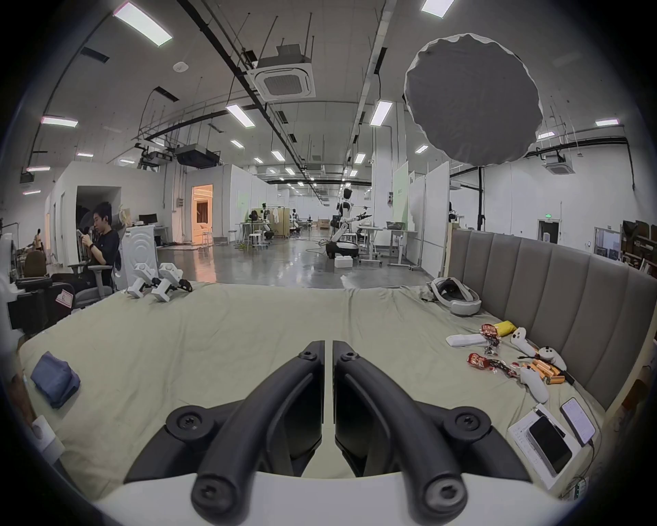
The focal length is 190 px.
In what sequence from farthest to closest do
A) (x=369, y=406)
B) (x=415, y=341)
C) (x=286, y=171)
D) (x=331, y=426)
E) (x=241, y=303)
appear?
1. (x=286, y=171)
2. (x=241, y=303)
3. (x=415, y=341)
4. (x=331, y=426)
5. (x=369, y=406)

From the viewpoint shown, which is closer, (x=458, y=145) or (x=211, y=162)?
(x=458, y=145)

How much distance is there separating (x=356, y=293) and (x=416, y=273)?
2649 mm

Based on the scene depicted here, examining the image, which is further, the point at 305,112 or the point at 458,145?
the point at 305,112

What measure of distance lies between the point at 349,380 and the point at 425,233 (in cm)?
354.0

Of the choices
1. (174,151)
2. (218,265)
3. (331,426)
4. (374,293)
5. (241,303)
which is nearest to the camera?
(331,426)

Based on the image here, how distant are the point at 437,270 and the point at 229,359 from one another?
2.84 metres

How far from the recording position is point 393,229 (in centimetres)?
366.5

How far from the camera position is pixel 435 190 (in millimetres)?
2614

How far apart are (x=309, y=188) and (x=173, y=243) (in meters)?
5.53

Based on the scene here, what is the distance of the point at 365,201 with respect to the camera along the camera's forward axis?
6976 mm

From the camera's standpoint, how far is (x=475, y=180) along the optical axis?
647.8 cm

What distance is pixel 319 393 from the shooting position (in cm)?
7.6

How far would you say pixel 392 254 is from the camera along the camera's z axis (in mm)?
4770

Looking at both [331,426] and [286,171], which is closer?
[331,426]

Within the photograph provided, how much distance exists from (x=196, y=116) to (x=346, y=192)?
538.2 centimetres

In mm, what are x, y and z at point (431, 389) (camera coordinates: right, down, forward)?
(234, 286, 343)

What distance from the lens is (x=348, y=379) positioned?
0.07 m

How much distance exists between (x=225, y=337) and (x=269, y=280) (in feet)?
7.90

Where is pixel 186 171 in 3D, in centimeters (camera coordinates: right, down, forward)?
(-561.6, -366.3, 582.0)

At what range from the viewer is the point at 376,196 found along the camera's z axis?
18.396ft

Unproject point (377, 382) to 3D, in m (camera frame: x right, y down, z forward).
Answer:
(0.018, 0.044, 0.063)

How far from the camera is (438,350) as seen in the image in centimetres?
48.0
